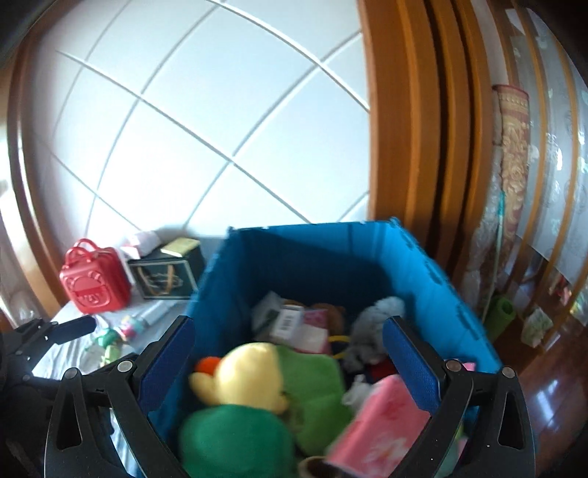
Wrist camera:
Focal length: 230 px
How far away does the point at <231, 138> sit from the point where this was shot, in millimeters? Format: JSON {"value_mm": 625}
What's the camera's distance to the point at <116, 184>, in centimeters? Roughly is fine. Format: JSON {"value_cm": 64}
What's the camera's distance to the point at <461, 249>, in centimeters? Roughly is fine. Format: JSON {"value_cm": 71}
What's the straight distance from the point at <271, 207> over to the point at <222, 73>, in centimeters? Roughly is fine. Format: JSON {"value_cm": 48}
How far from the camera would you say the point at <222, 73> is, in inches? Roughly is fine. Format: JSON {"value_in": 20}
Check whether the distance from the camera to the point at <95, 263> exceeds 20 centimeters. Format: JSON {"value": true}
